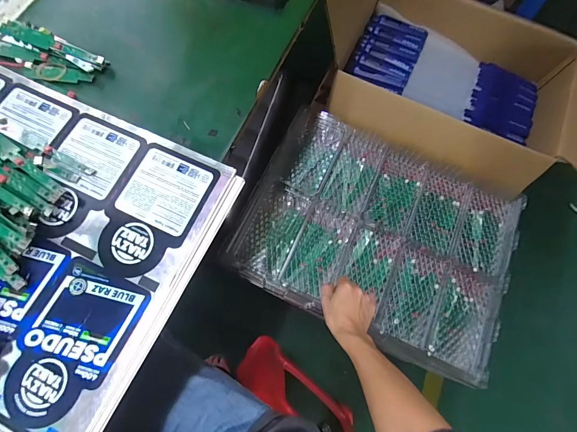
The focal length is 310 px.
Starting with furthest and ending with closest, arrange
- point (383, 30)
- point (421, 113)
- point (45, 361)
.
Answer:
point (383, 30) → point (421, 113) → point (45, 361)

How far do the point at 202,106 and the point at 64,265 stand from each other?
23.8 cm

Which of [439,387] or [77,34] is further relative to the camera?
[439,387]

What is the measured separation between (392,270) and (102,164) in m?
0.552

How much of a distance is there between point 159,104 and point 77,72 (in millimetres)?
111

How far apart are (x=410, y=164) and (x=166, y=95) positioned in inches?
22.42

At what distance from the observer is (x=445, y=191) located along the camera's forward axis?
0.734 metres

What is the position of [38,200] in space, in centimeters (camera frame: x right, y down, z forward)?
(-25.8, -1.6, 32.4)

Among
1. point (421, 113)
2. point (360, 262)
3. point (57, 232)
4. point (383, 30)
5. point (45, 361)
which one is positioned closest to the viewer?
point (45, 361)

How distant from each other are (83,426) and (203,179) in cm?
25.3

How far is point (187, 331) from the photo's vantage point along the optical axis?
1.032 meters

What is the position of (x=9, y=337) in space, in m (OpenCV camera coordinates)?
(-0.267, 0.117, 0.300)

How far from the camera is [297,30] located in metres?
0.445

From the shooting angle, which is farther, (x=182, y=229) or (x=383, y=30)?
(x=383, y=30)

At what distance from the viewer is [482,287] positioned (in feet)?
2.187

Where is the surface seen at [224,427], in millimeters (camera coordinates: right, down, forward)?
(-84, 279, 413)

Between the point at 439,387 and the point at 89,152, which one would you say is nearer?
the point at 89,152

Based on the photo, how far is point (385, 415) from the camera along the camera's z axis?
38.3 cm

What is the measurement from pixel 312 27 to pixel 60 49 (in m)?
0.852

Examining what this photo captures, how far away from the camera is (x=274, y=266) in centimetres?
66.4

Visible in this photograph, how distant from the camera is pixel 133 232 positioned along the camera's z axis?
1.091ft

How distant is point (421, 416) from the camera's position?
352 millimetres

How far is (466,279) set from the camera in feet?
2.191
